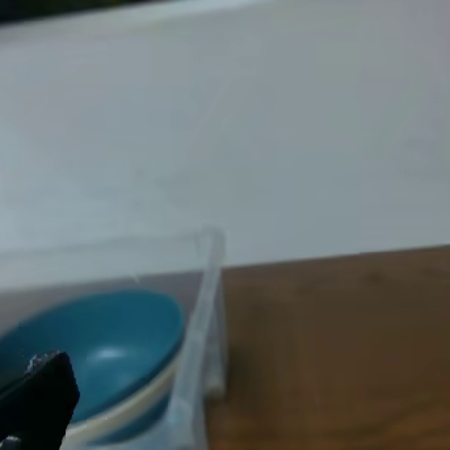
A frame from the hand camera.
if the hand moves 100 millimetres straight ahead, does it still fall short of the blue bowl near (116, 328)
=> Yes.
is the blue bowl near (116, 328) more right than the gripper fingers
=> No.
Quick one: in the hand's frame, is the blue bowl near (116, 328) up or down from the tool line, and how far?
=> Down 173 millimetres.
